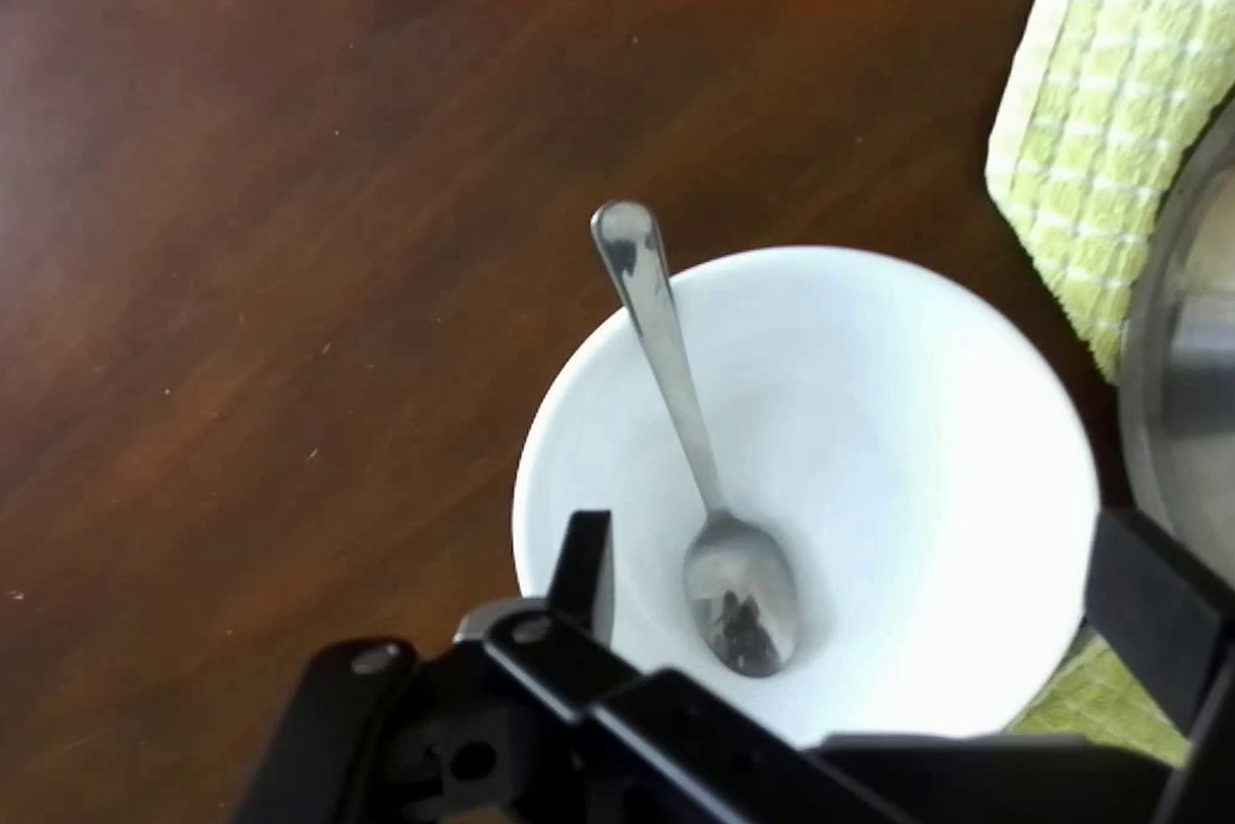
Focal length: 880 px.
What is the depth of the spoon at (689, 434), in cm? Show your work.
Real size ≈ 12.5 cm
Edges: (612, 203), (769, 674)
Size in pixels = √((769 − 612)² + (674 − 203)²) = 496 px
Depth = focal length × real size ÷ size in pixels = 880 × 12.5 ÷ 496 = 22.2 cm
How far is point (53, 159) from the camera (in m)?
0.232
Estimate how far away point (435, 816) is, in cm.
11.3
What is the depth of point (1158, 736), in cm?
23.9
